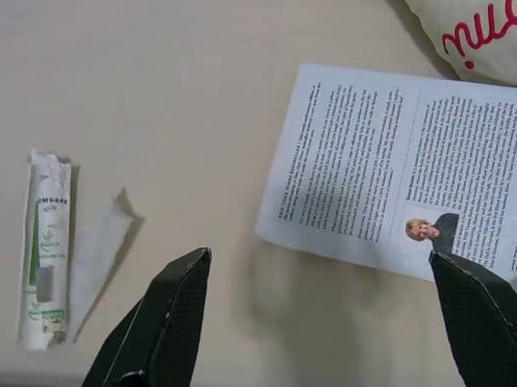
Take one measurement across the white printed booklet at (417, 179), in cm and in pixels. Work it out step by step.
Physical size ~ 13.6 cm
Edge pixels: (403, 273), (433, 79)
Size in pixels = sqrt((433 - 403)**2 + (273 - 79)**2) = 196 px
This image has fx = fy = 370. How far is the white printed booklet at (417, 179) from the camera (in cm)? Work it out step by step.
Distance from the camera = focal length * physical size / size in pixels = 370 * 13.6 / 196 = 25.7 cm
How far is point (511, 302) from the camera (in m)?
0.079
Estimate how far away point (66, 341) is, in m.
0.263
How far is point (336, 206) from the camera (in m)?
0.249
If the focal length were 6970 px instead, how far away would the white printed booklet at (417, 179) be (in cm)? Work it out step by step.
Distance from the camera = focal length * physical size / size in pixels = 6970 * 13.6 / 196 = 483.6 cm
